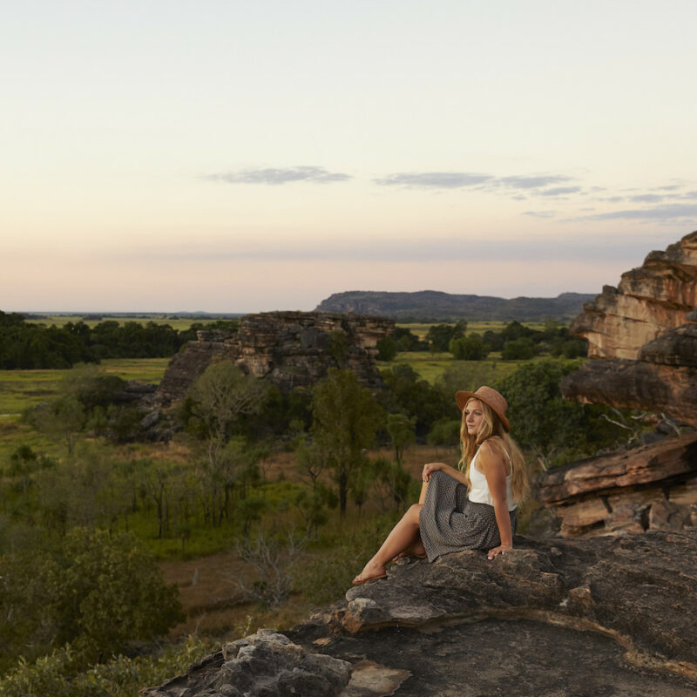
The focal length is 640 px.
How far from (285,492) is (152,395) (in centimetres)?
3767

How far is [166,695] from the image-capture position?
5371 millimetres

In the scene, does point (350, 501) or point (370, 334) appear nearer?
point (350, 501)

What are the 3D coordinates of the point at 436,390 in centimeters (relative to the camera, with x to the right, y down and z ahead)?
(1003, 479, 7225)

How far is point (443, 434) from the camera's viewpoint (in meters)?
57.0

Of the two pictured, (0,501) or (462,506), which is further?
(0,501)

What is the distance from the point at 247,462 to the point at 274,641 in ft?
131

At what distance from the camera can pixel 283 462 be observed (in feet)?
187

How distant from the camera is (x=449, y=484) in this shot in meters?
7.95

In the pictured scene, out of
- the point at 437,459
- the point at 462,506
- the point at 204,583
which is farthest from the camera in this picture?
the point at 437,459

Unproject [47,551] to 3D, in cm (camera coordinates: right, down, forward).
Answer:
(-1123, 759, 2377)

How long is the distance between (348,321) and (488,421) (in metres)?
66.9

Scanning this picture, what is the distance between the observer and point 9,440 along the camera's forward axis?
6412cm

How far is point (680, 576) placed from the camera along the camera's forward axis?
272 inches

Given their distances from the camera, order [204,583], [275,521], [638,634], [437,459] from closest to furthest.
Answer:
[638,634] → [204,583] → [275,521] → [437,459]

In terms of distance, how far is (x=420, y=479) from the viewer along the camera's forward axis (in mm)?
40719

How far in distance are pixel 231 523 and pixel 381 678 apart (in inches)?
1409

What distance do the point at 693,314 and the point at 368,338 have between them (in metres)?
56.5

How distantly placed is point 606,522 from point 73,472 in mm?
27040

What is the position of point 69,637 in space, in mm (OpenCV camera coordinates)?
(-9040, 9350, 20625)

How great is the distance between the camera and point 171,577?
3142 centimetres

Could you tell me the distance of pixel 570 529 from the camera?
22781 mm

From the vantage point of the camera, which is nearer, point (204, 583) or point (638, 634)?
point (638, 634)
